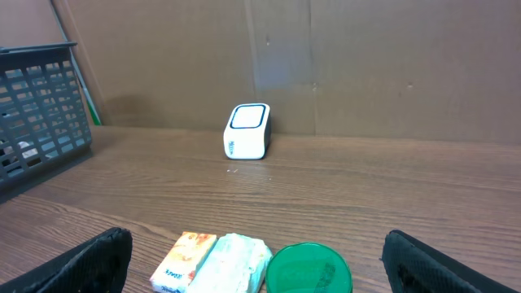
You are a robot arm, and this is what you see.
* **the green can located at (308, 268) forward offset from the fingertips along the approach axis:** 7.5 cm
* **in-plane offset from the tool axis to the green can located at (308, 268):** right 3.9 cm and down 10.2 cm
